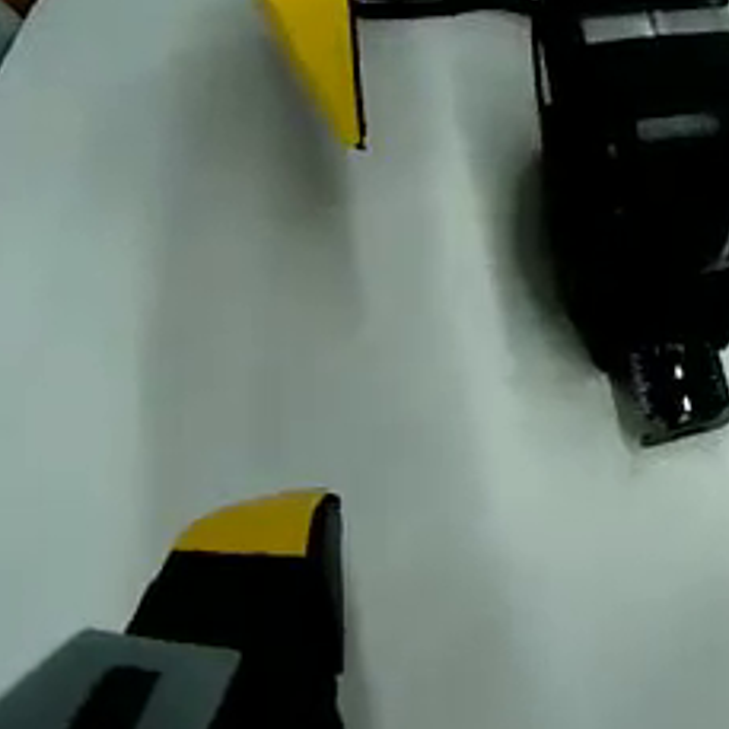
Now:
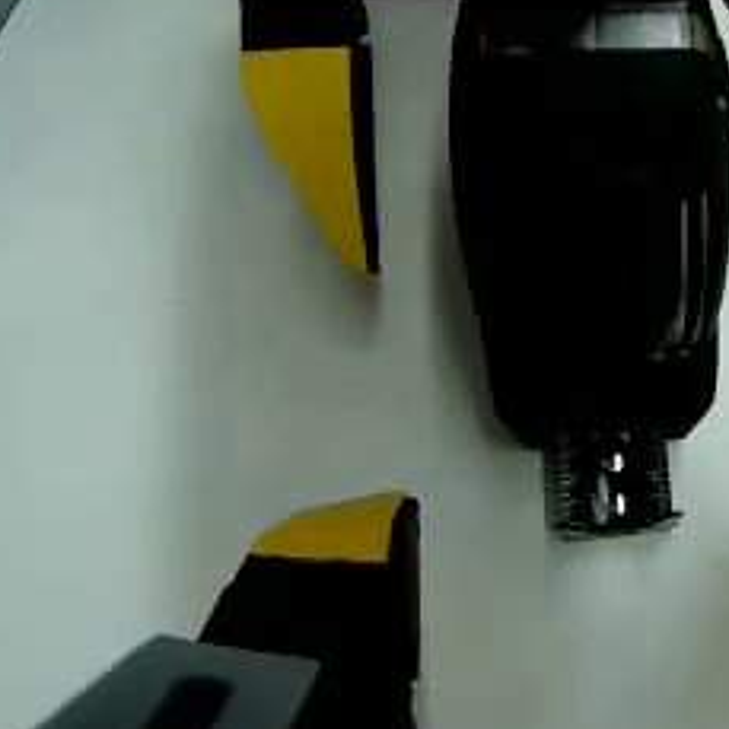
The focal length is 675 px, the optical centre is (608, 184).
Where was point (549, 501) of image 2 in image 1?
[625, 415]
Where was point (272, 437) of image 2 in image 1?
[356, 409]
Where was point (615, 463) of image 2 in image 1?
[676, 372]
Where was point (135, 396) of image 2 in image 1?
[208, 395]
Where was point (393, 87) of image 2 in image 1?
[414, 100]
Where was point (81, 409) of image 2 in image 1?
[150, 417]
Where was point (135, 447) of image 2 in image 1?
[215, 442]
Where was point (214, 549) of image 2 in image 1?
hidden
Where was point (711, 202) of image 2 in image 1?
out of view
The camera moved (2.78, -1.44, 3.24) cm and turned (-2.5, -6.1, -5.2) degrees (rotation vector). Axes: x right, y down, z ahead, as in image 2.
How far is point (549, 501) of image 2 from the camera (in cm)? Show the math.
In image 1: (625, 415)
Lens distortion: too large to triangulate
Estimated depth ≈ 13.2 cm
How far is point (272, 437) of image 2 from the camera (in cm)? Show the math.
In image 1: (356, 409)
Lens distortion: too large to triangulate
Estimated depth ≈ 14.2 cm
